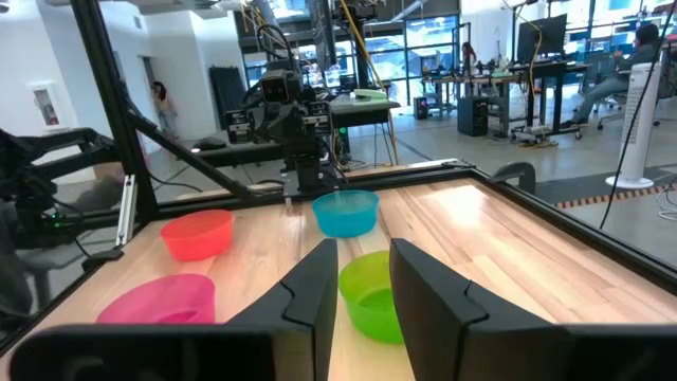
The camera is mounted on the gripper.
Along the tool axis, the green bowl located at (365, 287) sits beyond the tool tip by 25.6 cm.
